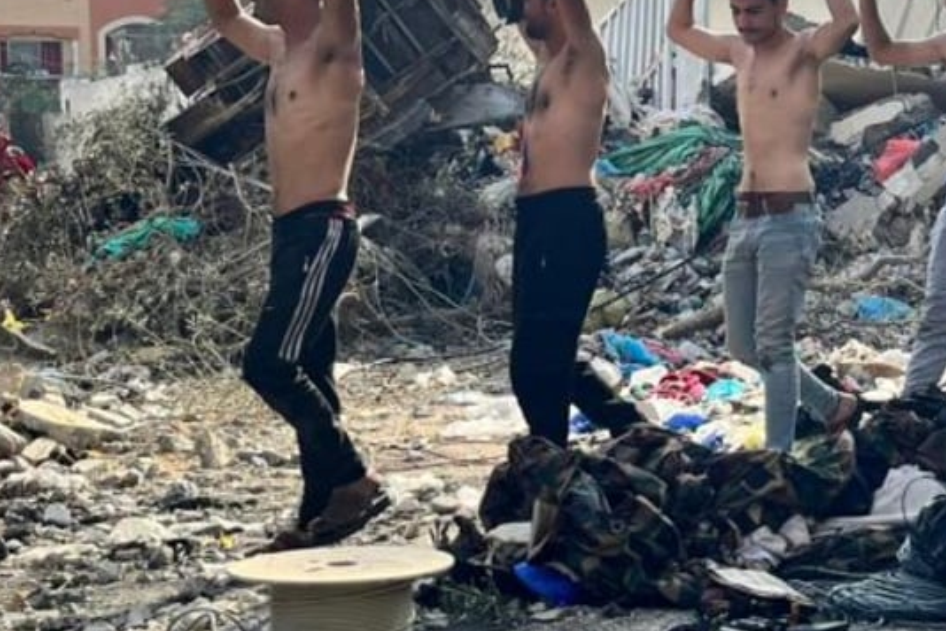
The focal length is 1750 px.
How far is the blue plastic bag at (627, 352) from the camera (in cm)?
1040.6
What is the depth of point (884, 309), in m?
11.60
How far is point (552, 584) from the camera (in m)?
4.87
